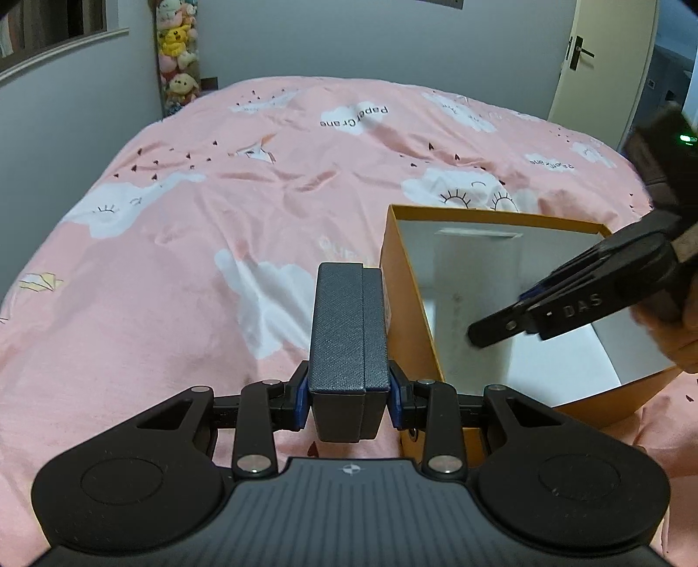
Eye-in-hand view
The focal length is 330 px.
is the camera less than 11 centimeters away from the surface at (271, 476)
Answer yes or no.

Yes

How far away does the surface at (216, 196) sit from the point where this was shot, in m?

0.366 meters from the camera.

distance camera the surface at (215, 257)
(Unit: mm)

I'd estimate 286 millimeters.

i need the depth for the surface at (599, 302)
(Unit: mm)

The depth is 127 millimeters.

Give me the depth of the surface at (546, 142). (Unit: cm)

About 86.6 centimeters from the camera.

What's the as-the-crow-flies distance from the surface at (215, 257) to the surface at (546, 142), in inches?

42.6 inches or so.

